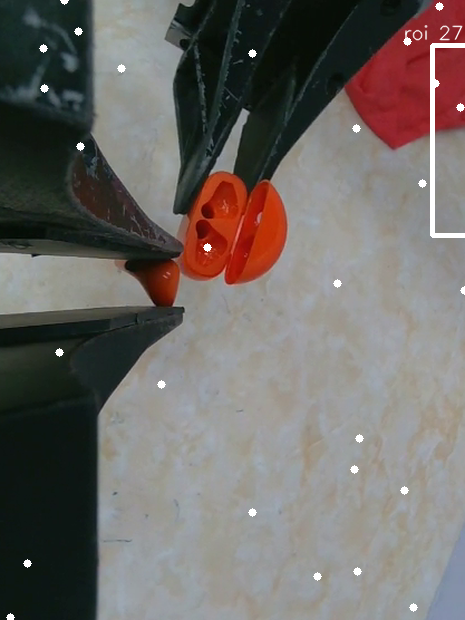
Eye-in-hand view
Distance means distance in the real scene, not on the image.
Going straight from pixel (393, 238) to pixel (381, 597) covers 0.406 meters.
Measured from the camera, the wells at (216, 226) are 0.184 meters away.
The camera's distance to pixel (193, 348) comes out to 0.409 meters.
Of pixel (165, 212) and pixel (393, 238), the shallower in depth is pixel (165, 212).
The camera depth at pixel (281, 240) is 0.180 meters.
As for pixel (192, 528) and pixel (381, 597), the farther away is pixel (381, 597).
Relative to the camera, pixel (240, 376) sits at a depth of 0.427 meters.
